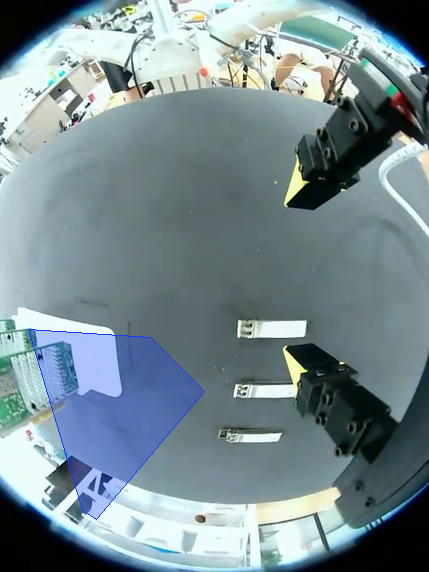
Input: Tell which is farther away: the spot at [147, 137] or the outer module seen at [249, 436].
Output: spot at [147, 137]
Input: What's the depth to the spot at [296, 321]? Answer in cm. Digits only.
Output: 14.9
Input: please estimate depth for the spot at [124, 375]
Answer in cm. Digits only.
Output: 15.9
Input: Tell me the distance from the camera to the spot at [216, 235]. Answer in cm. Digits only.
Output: 16.2
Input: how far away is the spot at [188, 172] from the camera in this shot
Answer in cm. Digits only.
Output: 16.9
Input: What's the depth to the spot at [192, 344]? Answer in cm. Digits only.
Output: 15.7
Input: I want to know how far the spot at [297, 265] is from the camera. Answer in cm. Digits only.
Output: 15.6
